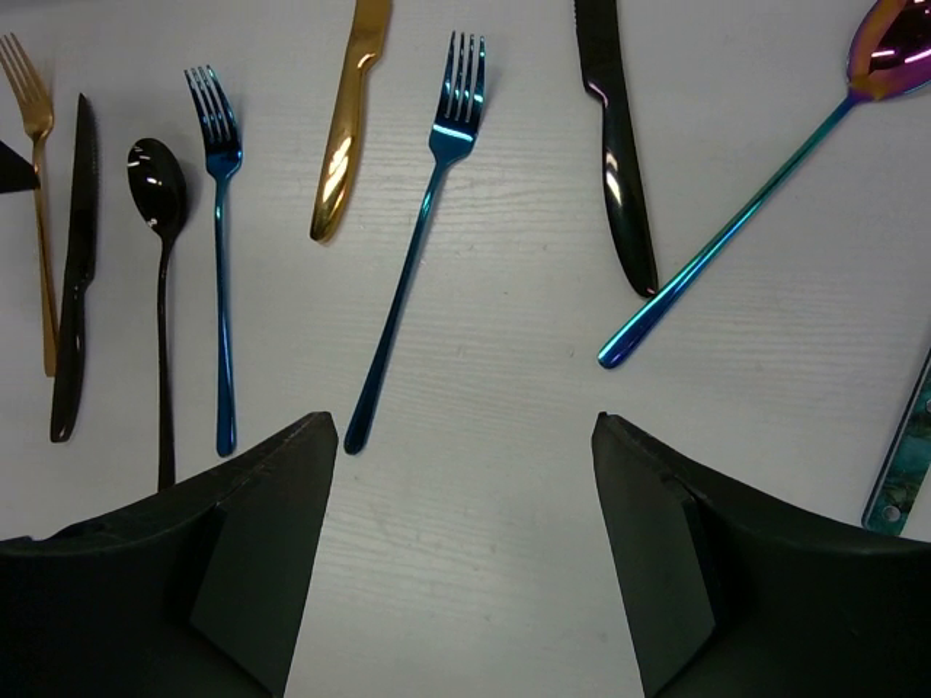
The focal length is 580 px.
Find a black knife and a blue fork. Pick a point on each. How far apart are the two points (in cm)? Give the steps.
Black knife: at (82, 233), depth ≈ 34.7 cm
Blue fork: at (454, 134), depth ≈ 28.3 cm
Offset across the image ≈ 23.1 cm
Depth offset = 34.7 − 28.3 = 6.4 cm
Total distance = √(offset across the image² + depth offset²) = √(23.1² + 6.4²) = 24.0 cm
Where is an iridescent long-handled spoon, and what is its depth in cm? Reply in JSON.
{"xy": [890, 51], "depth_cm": 22.0}
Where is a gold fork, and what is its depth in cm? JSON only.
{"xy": [24, 79], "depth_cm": 36.3}
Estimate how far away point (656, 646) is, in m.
0.100
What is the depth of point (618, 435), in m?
0.124
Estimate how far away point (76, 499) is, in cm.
34.7
